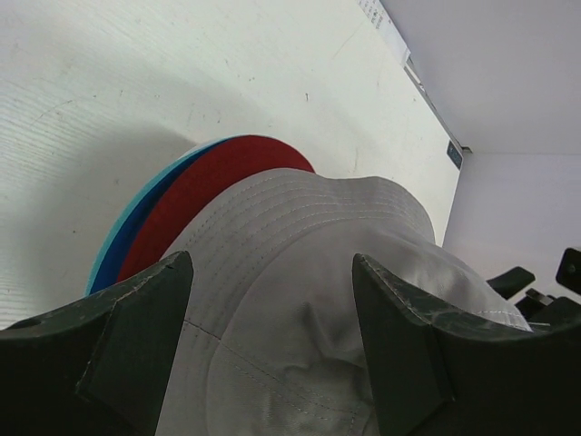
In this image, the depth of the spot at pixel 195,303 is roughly 177 mm.
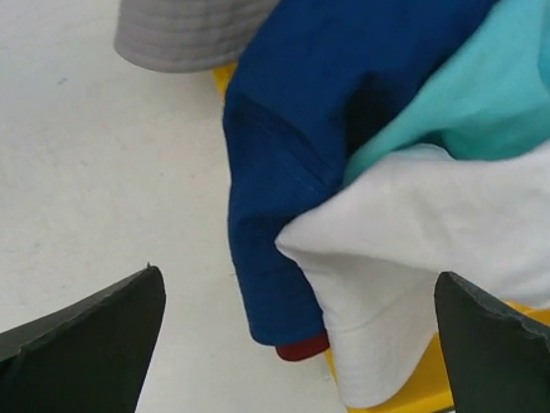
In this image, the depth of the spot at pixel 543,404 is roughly 74 mm.
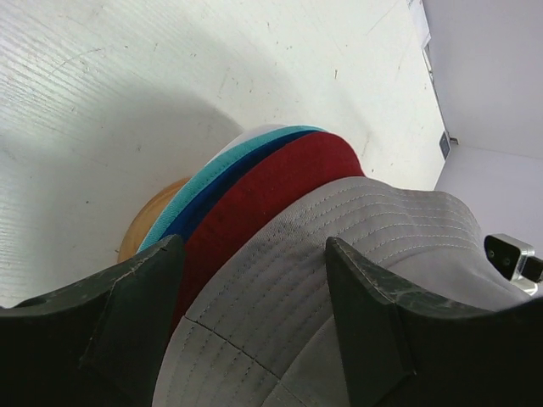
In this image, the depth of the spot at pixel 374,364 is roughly 81 mm.
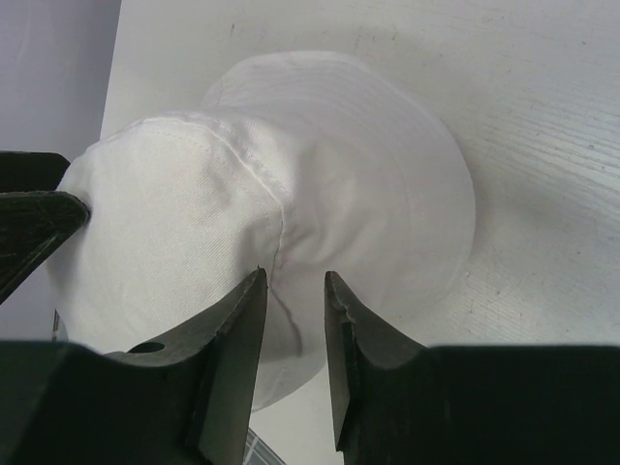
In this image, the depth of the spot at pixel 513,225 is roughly 275 mm.
